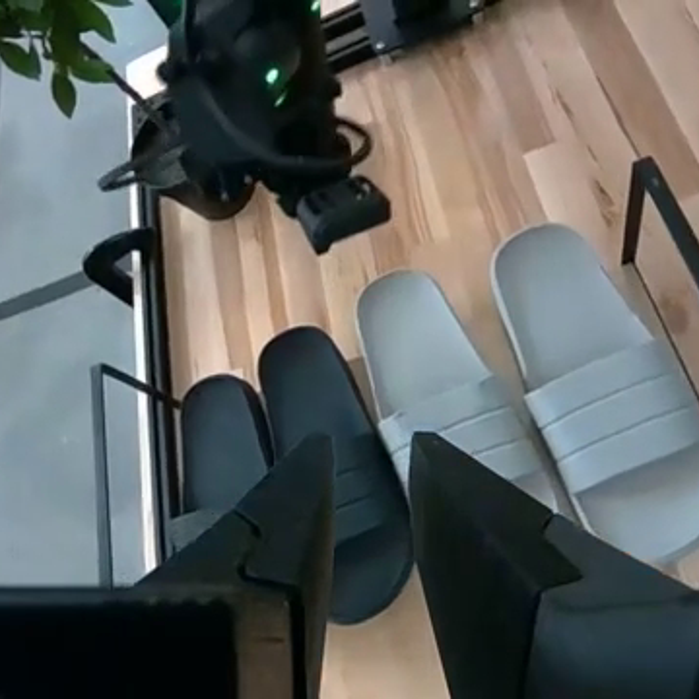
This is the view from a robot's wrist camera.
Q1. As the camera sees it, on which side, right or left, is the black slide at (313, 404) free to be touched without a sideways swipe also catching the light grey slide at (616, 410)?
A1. left

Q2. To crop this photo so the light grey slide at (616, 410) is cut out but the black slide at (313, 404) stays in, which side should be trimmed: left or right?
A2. right

